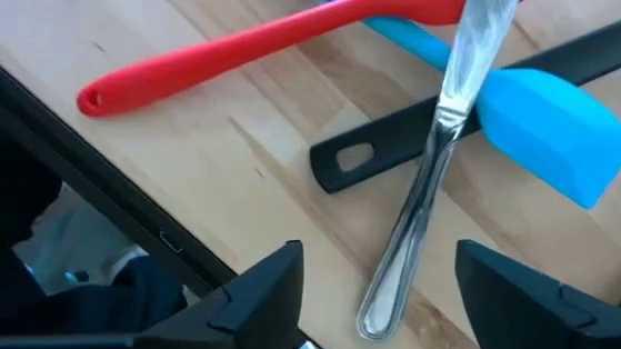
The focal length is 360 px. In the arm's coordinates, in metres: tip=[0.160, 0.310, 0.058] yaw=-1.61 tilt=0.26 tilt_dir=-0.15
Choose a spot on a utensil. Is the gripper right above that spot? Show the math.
Utensil: at (468, 77)
Spot straight below the gripper: (373, 223)
Offset right in the picture ≈ 0.037 m
Offset up in the picture ≈ 0.062 m
Picture right, in the arm's axes = (cos(yaw), sin(yaw)) = (cos(-1.61), sin(-1.61)) = (-0.039, -0.999)
Picture up, in the arm's axes = (-sin(yaw), cos(yaw)) = (0.999, -0.039)
Move = offset right × picture right + offset up × picture up = 0.037 × (-0.039, -0.999) + 0.062 × (0.999, -0.039) = (0.060, -0.039) m
Goal = tip + move = (0.160, 0.310) + (0.060, -0.039) = (0.220, 0.271) m
Length of the move = √(0.060² + (-0.039)²) = 0.072 m
Lined up (within 0.02 m)? 0.072 ≥ 0.02, so no
